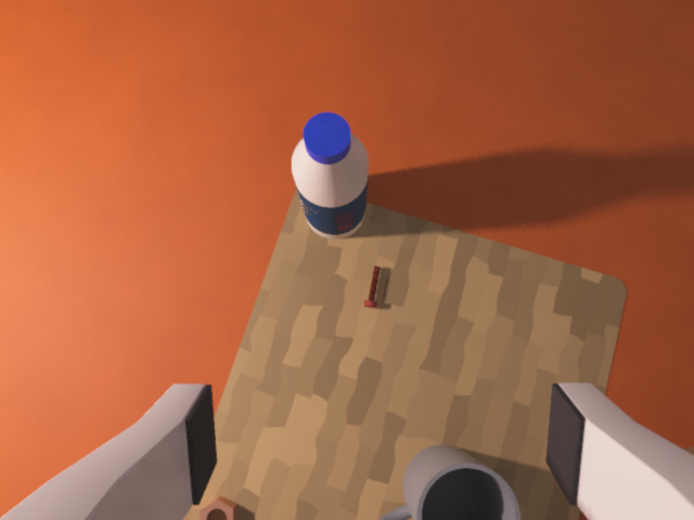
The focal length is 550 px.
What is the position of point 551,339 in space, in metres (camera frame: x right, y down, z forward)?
(0.176, 0.069, 0.468)

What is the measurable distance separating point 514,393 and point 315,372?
170 millimetres

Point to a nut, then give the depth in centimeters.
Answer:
(220, 505), 43.0 centimeters

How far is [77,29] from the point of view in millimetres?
538

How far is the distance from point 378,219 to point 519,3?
264 mm

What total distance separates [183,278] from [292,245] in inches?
3.93

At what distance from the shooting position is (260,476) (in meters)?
0.447

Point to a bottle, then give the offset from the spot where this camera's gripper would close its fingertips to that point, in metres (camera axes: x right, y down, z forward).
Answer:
[331,176], offset (-0.020, -0.100, 0.216)

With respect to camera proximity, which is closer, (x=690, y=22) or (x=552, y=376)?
(x=552, y=376)

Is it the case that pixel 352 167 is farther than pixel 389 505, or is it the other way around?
pixel 389 505

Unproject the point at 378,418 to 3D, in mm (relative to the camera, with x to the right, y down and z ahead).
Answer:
(27, 133, 456)

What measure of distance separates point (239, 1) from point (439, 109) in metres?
0.228

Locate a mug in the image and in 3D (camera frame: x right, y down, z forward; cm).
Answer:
(453, 489), at (8.6, 18.5, 44.0)

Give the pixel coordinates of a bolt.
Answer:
(373,289)

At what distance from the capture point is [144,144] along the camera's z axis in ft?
1.677

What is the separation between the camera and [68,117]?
1.699 ft

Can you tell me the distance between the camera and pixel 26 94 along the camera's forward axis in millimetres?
523

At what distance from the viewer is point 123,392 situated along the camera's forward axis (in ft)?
1.521

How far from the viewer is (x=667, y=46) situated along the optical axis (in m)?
0.527

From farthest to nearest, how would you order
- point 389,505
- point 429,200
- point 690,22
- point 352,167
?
point 690,22 > point 429,200 > point 389,505 > point 352,167

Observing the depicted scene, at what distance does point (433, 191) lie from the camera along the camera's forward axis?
498 mm
